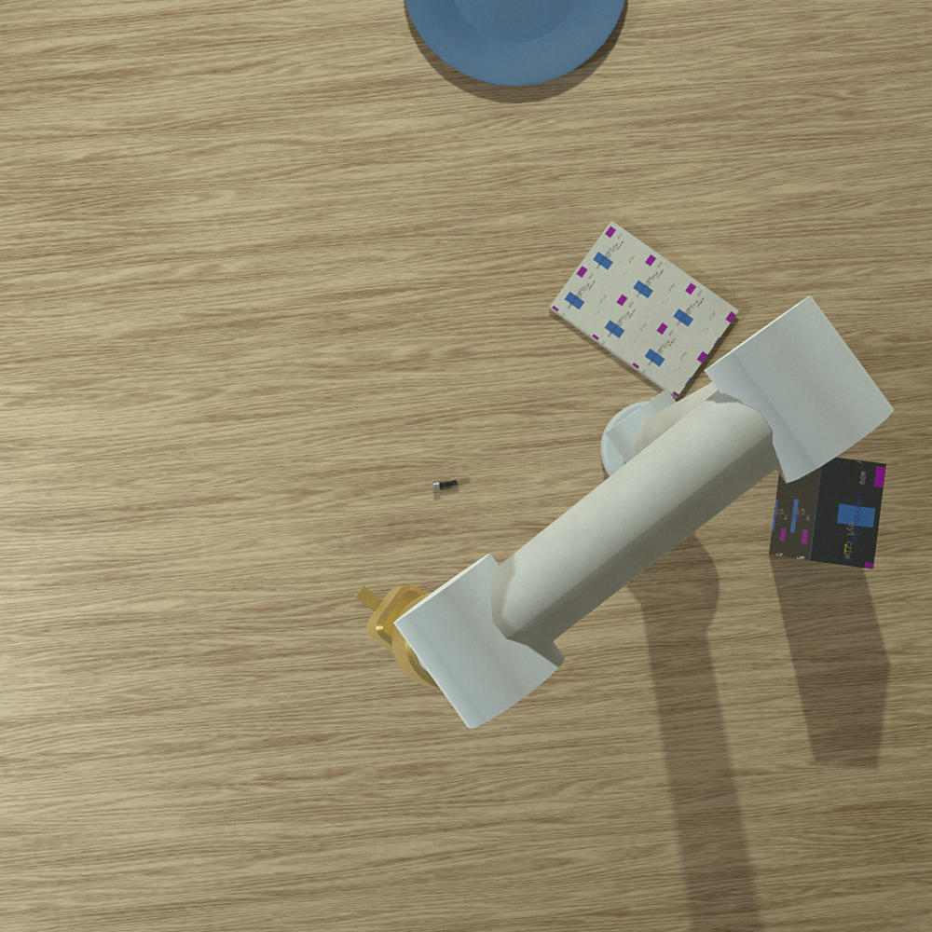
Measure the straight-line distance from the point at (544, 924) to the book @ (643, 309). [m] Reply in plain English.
My estimate is 0.70 m.
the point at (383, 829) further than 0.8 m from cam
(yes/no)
Yes.
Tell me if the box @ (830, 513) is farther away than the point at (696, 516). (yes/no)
Yes.
